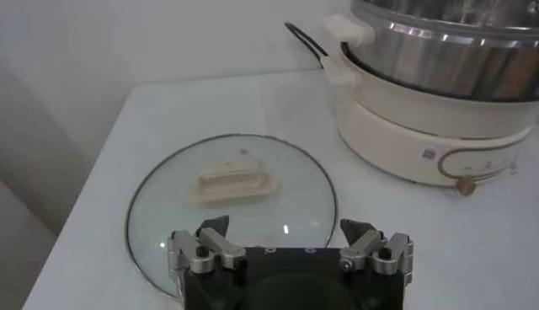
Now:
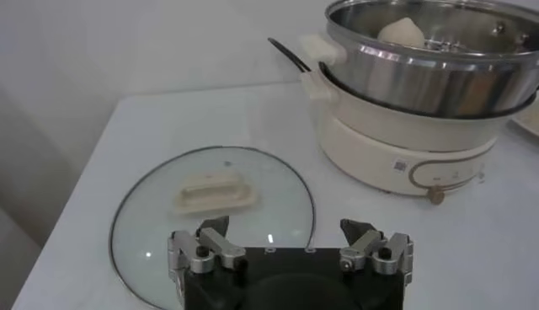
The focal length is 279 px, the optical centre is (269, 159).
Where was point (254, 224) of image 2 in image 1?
[274, 214]
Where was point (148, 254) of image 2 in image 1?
[162, 245]
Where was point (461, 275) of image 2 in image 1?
[497, 269]
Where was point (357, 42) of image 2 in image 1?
[386, 19]
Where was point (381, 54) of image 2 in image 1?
[411, 31]
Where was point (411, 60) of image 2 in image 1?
[445, 36]
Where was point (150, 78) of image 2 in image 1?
[163, 66]
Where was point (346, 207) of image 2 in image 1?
[368, 198]
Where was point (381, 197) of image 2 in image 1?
[405, 187]
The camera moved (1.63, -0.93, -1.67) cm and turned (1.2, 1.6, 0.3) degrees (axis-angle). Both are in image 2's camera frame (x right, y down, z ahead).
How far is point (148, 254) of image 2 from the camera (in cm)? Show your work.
Same point in image 1: (162, 245)
Lens distortion: small
Corrected for the turn = (162, 245) rotated by (-1.2, -1.6, -0.3) degrees = (153, 253)
Disparity in x = 153 − 148 = 5 px, too small to triangulate
Depth by eye ≈ 33.5 cm
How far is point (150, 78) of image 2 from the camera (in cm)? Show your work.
Same point in image 1: (163, 66)
Lens distortion: small
Corrected for the turn = (163, 66) rotated by (-1.2, -1.6, -0.3) degrees = (154, 72)
Disparity in y = 72 − 78 = -6 px, too small to triangulate
Depth by eye ≈ 61.6 cm
